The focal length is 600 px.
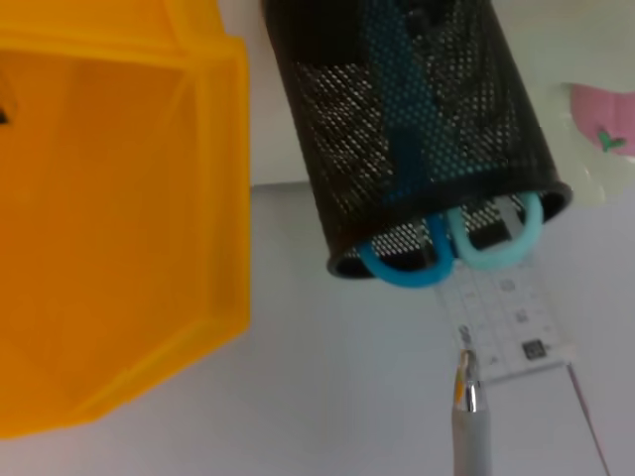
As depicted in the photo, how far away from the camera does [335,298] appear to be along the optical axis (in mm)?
395

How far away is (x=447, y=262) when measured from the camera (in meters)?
0.157

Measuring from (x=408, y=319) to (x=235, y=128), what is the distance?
281 millimetres

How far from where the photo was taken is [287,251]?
1.285 ft

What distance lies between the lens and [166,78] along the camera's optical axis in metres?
0.176

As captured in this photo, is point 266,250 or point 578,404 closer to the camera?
point 266,250

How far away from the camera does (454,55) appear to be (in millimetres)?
180

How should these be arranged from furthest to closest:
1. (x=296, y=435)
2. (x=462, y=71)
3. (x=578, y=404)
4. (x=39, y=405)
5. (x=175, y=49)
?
(x=578, y=404) → (x=296, y=435) → (x=39, y=405) → (x=462, y=71) → (x=175, y=49)

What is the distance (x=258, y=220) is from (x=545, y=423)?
248mm

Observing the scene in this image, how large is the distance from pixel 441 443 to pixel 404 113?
0.277 metres

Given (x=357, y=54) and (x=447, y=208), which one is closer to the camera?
(x=447, y=208)

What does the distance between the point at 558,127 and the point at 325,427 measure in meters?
0.247

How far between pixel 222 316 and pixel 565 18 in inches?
8.95

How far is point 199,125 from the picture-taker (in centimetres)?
16.0

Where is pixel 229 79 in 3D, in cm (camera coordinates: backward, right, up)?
(-15.7, -2.5, 4.2)

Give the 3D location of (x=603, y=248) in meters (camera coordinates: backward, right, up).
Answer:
(-0.516, 0.238, -0.007)

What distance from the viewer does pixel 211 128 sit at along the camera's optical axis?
0.159m

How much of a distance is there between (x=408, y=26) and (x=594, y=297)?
15.02 inches

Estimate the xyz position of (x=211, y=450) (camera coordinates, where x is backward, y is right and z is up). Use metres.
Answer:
(-0.329, -0.061, -0.115)

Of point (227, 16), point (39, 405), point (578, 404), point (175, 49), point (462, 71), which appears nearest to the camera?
point (175, 49)

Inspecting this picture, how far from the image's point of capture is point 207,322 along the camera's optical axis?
0.160m

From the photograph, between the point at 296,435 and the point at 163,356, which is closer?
the point at 163,356

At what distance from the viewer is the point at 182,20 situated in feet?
0.488
